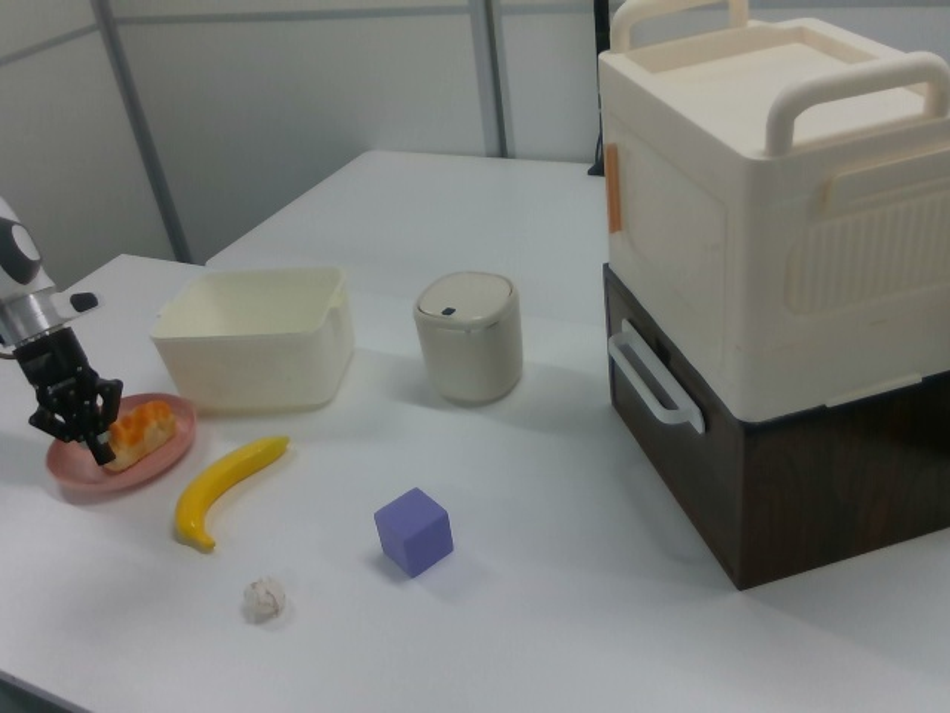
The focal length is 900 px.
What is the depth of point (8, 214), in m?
1.10
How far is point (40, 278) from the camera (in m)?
1.11
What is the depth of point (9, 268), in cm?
101.3
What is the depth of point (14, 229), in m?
1.04
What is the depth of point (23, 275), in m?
1.04
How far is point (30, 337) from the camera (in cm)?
110.9
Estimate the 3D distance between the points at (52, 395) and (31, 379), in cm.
3.3
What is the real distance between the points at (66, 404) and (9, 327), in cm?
11.8
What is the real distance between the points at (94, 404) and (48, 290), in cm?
15.7
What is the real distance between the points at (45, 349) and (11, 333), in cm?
4.2
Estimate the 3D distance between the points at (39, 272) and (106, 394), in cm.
17.1
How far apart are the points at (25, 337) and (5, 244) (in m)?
0.14
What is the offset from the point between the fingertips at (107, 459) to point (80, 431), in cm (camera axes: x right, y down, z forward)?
-2.6, -3.8, -2.0
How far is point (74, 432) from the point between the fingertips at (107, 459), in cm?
5.3
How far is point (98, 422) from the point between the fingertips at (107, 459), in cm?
5.6
